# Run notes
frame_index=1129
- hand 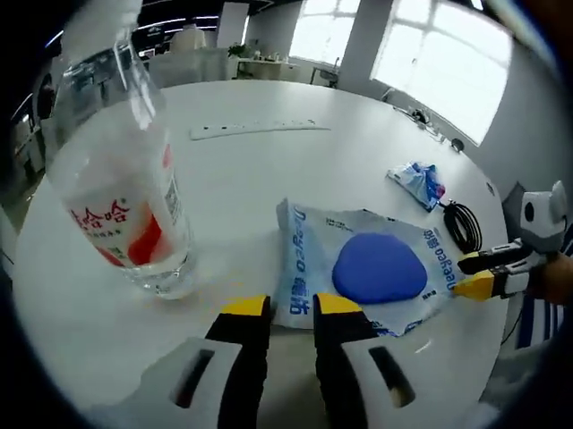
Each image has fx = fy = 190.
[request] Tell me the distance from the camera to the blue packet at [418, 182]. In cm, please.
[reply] 25.6 centimetres
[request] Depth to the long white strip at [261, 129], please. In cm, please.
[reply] 31.7 centimetres
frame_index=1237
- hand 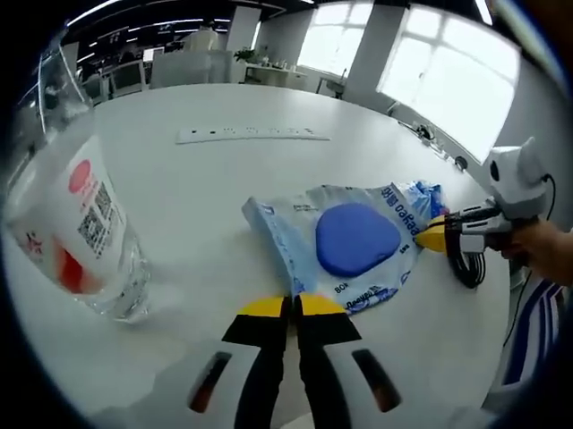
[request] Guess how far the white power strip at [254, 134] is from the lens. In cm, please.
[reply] 30.0 centimetres
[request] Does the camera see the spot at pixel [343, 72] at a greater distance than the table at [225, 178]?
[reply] yep
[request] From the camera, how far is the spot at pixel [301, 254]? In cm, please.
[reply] 14.4 centimetres
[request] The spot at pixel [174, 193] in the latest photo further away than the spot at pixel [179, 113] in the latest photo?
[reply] nope
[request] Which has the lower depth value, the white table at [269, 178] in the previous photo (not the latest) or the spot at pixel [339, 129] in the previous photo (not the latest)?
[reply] the white table at [269, 178] in the previous photo (not the latest)
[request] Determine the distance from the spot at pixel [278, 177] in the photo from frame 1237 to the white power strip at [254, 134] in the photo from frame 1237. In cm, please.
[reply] 12.5 centimetres
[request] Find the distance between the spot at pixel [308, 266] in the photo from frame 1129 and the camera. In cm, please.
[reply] 14.1 centimetres
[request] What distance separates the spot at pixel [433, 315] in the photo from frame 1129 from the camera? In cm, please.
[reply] 13.3 centimetres
